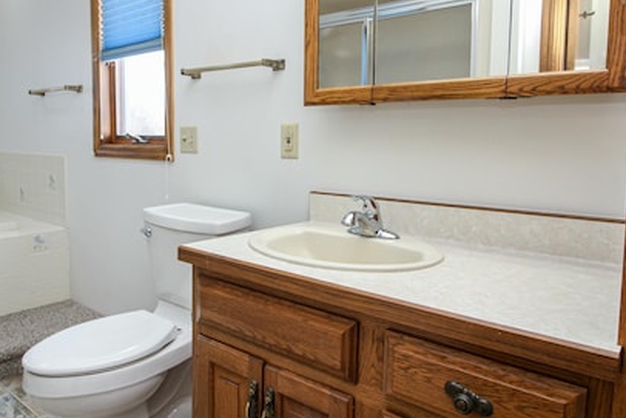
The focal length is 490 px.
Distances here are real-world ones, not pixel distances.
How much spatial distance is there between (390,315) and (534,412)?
0.25m

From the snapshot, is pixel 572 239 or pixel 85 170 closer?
pixel 572 239

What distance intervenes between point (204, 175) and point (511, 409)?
143 centimetres

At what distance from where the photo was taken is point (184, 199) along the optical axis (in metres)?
1.99

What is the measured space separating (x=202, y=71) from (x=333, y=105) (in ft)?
2.03

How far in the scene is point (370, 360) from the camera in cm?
92

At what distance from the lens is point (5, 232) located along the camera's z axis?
261 cm

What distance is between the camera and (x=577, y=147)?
1125 millimetres

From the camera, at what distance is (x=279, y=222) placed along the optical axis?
1689 millimetres

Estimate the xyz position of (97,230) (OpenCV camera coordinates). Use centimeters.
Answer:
(-110, 11, 244)

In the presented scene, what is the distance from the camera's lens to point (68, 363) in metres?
1.40

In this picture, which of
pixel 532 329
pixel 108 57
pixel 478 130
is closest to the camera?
pixel 532 329

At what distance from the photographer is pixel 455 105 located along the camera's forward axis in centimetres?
128

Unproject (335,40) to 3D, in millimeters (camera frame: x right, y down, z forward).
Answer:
(66, -506, 1430)

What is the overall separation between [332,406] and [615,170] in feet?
2.58

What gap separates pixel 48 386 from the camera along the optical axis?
1.38 meters

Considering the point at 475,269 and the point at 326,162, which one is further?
the point at 326,162

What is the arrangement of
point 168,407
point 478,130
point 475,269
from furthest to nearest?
point 168,407, point 478,130, point 475,269

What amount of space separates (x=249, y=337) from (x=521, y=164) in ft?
2.53

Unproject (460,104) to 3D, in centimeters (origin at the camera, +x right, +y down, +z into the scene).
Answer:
(38, -28, 127)

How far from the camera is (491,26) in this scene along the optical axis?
1173mm

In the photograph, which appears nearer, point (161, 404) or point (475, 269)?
point (475, 269)

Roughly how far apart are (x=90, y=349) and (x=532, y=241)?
50.9 inches
